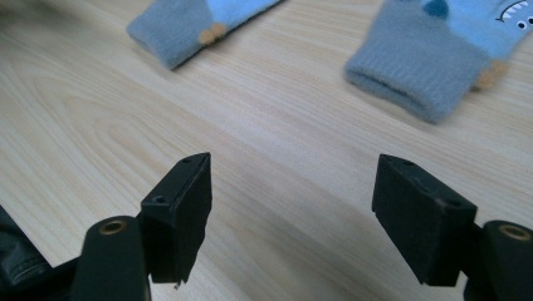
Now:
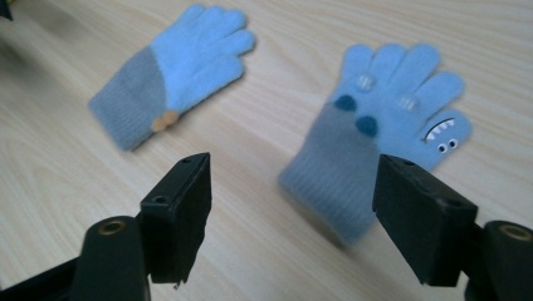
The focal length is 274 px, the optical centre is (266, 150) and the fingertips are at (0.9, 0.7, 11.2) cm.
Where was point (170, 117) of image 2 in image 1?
[218, 28]
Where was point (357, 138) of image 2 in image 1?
[427, 23]
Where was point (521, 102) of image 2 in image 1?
out of view
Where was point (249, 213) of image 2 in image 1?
[314, 110]
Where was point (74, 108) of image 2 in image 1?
[109, 43]
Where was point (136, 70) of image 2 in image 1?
out of view
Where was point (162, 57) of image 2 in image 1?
out of view
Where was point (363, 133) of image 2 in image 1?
[434, 16]
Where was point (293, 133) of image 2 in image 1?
[351, 38]
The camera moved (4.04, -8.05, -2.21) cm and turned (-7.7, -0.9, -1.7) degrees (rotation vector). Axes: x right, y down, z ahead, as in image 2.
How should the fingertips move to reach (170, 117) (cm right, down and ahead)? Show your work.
In image 1: (218, 28)
Lens distortion: small
Without the rotation = (218, 28) rotated by (7.7, 0.9, 1.7) degrees = (224, -20)
Parallax in y = -20 - 117 = -137 px
Pixels from centre = -20 - 150 = -170 px
Depth = (focal length × move down - pixels from centre × move ahead) / parallax = (274 × (-8.05) - (-170) × (-2.21)) / (-137) = (-2205.7 - 375.7) / (-137) = -2581.4 / (-137) = 18.8 cm
Right of the camera = (x - centre x) × depth / focal length = (170 - 266) × 18.8 / 274 = -6.6 cm
Down from the camera = (y - centre y) × depth / focal length = (117 - 150) × 18.8 / 274 = -2.3 cm
From the fingertips = (right, down, depth) - fingertips = (-6.6, -2.3, 18.8) - (0.9, 0.7, 11.2) = (-7.5, -3.0, 7.6) cm
Is that point where the fingertips would close? no
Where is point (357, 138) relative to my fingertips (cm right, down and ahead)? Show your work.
In image 1: (427, 23)
Lens distortion: small
Without the rotation = (427, 23) rotated by (7.7, 0.9, 1.7) degrees = (450, -21)
Parallax in y = -21 - 138 = -159 px
Pixels from centre = -21 - 150 = -171 px
Depth = (focal length × move down - pixels from centre × move ahead) / parallax = (274 × (-8.05) - (-171) × (-2.21)) / (-159) = (-2205.7 - 377.91) / (-159) = -2583.61 / (-159) = 16.2 cm
Right of the camera = (x - centre x) × depth / focal length = (357 - 266) × 16.2 / 274 = 5.4 cm
Down from the camera = (y - centre y) × depth / focal length = (138 - 150) × 16.2 / 274 = -0.7 cm
From the fingertips = (right, down, depth) - fingertips = (5.4, -0.7, 16.2) - (0.9, 0.7, 11.2) = (4.5, -1.4, 5.0) cm
Is that point where the fingertips would close? no
